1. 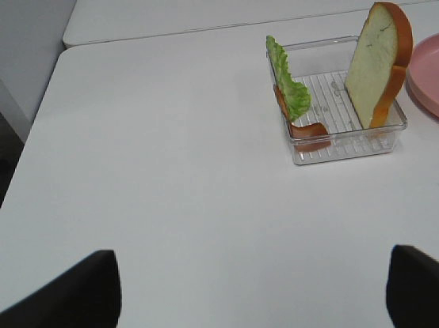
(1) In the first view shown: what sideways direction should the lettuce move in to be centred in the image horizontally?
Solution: left
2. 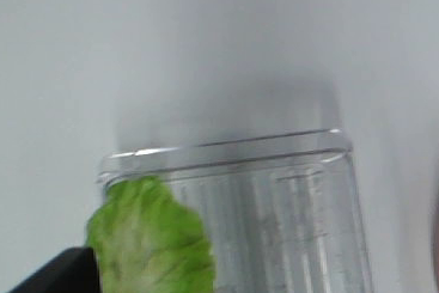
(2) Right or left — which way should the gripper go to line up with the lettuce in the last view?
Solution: left
